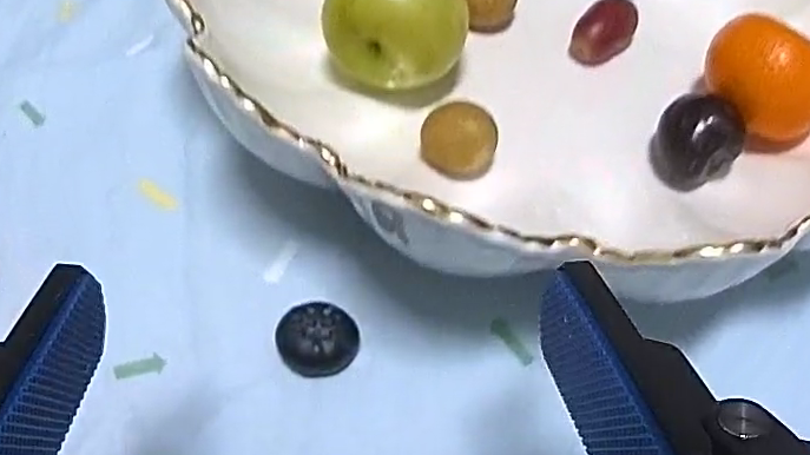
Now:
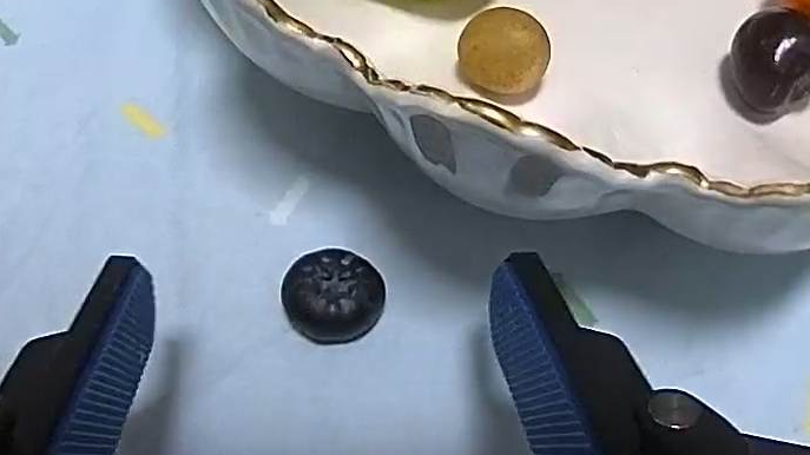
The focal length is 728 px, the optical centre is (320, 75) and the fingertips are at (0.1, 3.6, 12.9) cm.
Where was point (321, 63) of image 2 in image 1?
[302, 156]
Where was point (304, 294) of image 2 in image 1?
[294, 337]
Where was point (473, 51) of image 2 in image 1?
[432, 138]
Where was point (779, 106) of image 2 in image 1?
[698, 177]
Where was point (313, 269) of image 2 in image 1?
[300, 318]
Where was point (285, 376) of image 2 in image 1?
[279, 404]
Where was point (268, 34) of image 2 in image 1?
[259, 132]
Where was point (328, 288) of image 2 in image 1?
[313, 333]
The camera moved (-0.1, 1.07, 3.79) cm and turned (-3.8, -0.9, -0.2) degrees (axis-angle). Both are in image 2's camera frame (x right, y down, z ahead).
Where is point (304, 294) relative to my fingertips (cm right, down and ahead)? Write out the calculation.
In image 1: (294, 337)
Lens distortion: too large to triangulate
Estimated depth ~ 14.8 cm
Right of the camera = (x - centre x) * depth / focal length = (304 - 320) * 14.8 / 728 = -0.3 cm
Down from the camera = (y - centre y) * depth / focal length = (294 - 75) * 14.8 / 728 = 4.5 cm
Offset = (right, down, depth) - fingertips = (-0.3, 4.5, 14.8) - (0.1, 3.6, 12.9) = (-0.4, 0.9, 1.9) cm
Would the fingertips close on that exact spot? no
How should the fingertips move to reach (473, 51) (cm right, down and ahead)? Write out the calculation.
In image 1: (432, 138)
Lens distortion: small
Without the rotation = (432, 138) rotated by (3.8, 0.9, 0.2) degrees = (443, 90)
Disparity in y = 90 - 51 = 39 px
Pixels from centre = 90 - 75 = 15 px
Depth = (focal length * move down - pixels from centre * move ahead) / disparity = (728 * 1.07 - 15 * 3.79) / 39 = (778.96 - 56.85) / 39 = 722.11 / 39 = 18.5 cm
Right of the camera = (x - centre x) * depth / focal length = (473 - 320) * 18.5 / 728 = 3.9 cm
Down from the camera = (y - centre y) * depth / focal length = (51 - 75) * 18.5 / 728 = -0.6 cm
Offset = (right, down, depth) - fingertips = (3.9, -0.6, 18.5) - (0.1, 3.6, 12.9) = (3.8, -4.2, 5.6) cm
Would the fingertips close on that exact spot? no
